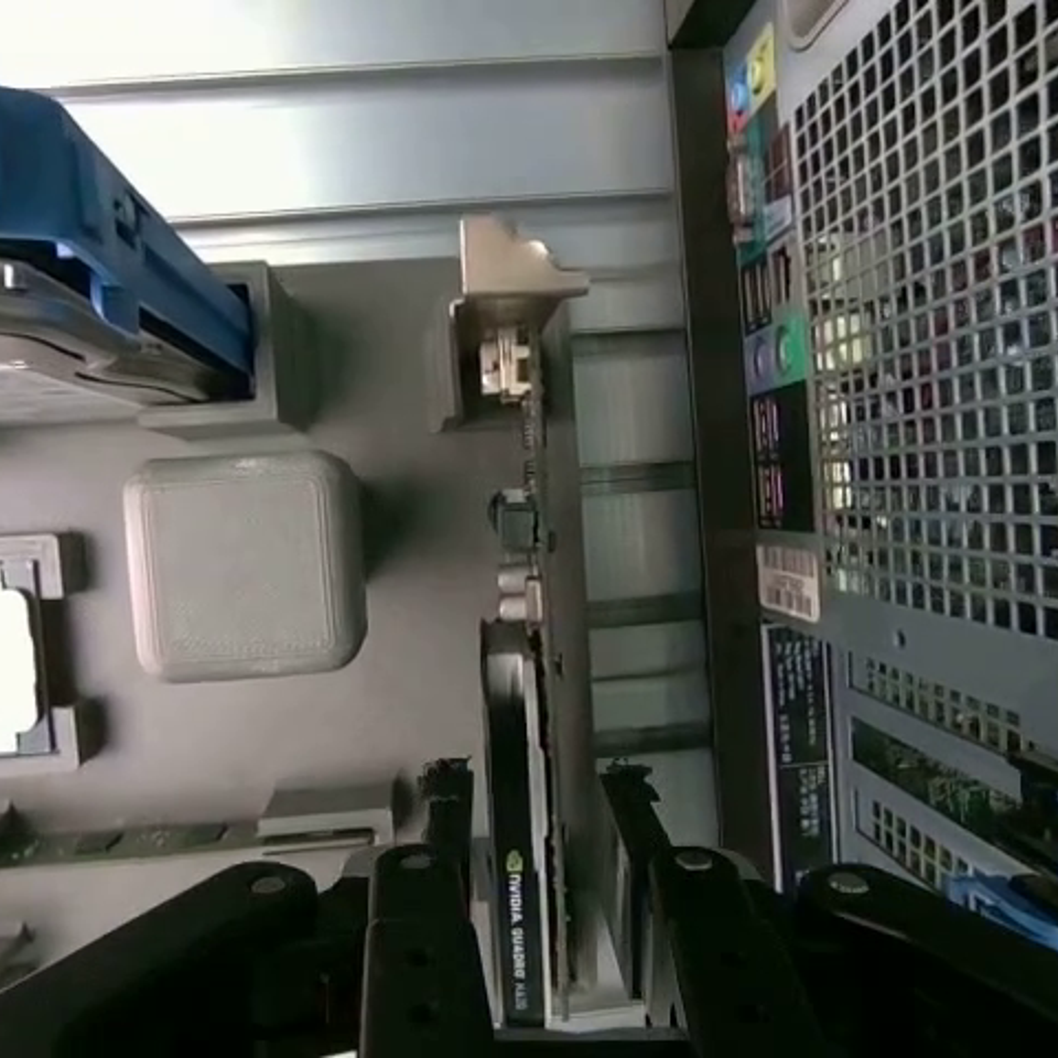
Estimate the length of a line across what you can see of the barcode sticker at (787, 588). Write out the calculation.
Actual size ≈ 1.8 cm
Edges: (787, 547), (787, 613)
Size in the image = 613 - 547 = 66 px
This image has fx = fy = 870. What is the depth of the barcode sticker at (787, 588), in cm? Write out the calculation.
Depth = focal length × actual size / size in the image = 870 × 1.8 / 66 = 23.7 cm
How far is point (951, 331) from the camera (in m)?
0.15
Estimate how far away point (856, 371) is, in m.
0.18
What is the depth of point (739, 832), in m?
0.25
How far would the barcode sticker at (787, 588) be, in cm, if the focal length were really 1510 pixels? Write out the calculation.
Depth = focal length × actual size / size in the image = 1510 × 1.8 / 66 = 41.2 cm
